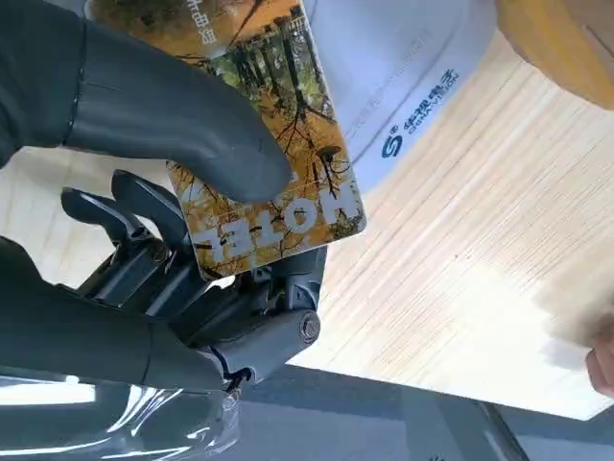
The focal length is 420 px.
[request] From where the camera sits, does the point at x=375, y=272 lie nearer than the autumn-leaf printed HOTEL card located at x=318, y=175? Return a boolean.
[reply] false
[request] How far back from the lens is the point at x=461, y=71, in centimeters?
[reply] 17.1cm
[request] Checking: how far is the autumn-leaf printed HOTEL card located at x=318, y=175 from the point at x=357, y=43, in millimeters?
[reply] 62mm
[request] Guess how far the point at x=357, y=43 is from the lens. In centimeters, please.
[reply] 15.1cm
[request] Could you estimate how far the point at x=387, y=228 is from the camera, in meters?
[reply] 0.215m
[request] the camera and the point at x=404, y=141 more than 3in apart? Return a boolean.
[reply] true
